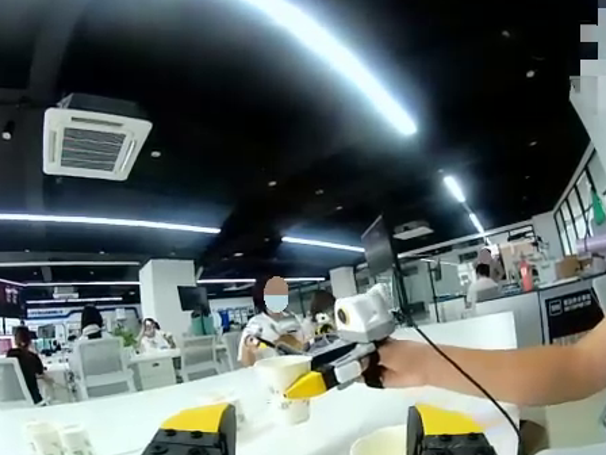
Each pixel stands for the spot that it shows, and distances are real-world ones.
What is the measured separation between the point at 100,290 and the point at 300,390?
23.738ft

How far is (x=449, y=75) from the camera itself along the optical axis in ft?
6.980

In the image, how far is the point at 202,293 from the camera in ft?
13.026

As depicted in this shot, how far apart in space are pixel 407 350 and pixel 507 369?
0.151 m

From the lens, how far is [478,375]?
0.293 m

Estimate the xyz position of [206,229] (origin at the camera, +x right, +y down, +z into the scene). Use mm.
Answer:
(-1593, -6, 4537)

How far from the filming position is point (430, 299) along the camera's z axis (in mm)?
4885

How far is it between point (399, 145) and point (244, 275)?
4209 millimetres

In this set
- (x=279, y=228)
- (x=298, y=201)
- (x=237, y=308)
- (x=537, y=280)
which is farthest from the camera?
(x=237, y=308)

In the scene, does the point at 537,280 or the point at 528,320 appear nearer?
the point at 528,320

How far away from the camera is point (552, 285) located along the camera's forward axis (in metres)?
1.976

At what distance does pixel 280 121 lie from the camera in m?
2.634

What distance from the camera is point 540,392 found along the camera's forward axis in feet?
0.769

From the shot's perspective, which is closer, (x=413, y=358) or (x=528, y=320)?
(x=413, y=358)

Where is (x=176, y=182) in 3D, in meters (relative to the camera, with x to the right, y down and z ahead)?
(-1.516, -0.588, 3.183)

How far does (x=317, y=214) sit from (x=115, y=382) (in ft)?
12.604

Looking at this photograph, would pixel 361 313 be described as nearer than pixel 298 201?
Yes

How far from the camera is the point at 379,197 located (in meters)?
4.483

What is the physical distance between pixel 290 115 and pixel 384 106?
87.0 cm

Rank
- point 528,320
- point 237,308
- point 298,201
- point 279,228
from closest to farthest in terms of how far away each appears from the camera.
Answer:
point 528,320, point 298,201, point 279,228, point 237,308

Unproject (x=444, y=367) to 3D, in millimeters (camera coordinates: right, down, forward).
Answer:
(195, 188, 323)

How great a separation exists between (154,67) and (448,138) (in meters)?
3.186

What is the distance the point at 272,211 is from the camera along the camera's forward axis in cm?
447.7
